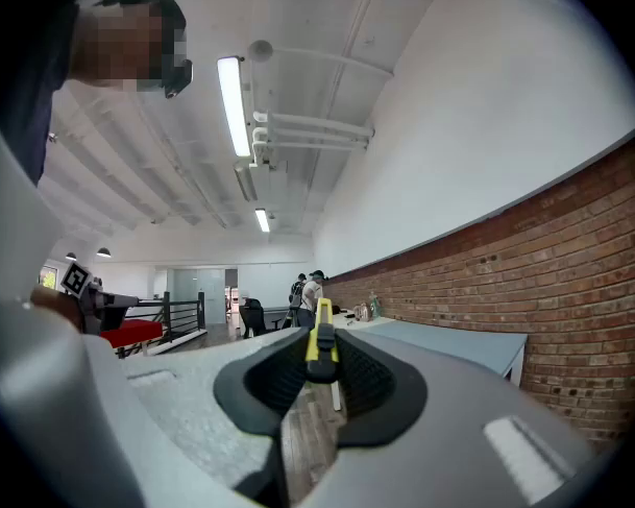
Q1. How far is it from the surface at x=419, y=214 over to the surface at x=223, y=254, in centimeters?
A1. 511.4 cm.

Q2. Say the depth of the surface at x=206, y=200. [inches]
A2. 128.3 in.

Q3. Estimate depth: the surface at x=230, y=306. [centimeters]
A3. 472.5 cm.

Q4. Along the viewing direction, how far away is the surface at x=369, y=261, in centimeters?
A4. 177.9 cm.

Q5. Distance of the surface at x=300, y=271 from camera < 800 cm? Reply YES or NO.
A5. YES.

